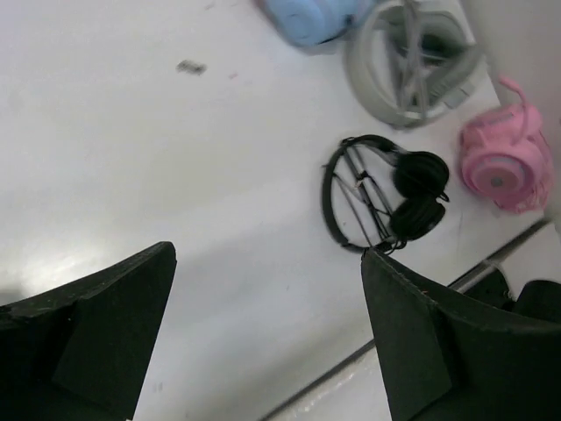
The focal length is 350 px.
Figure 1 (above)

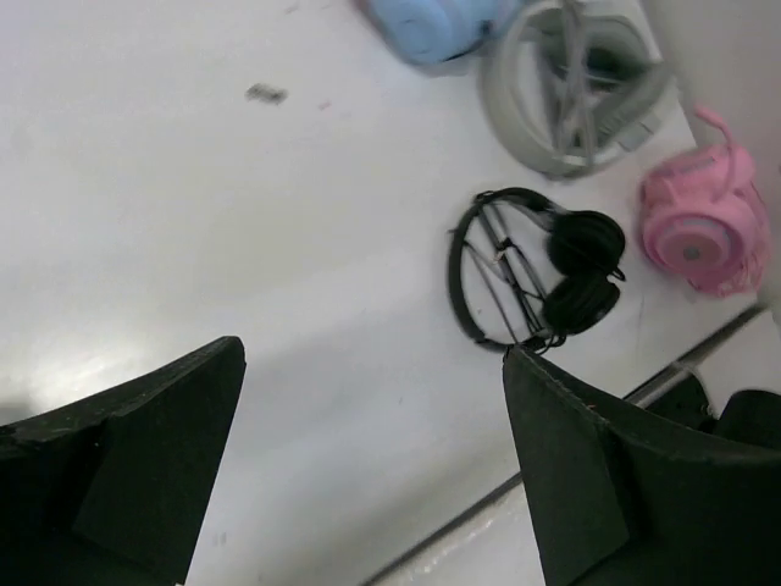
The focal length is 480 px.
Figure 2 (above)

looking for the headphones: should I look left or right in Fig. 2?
Right.

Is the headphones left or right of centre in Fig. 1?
Right.

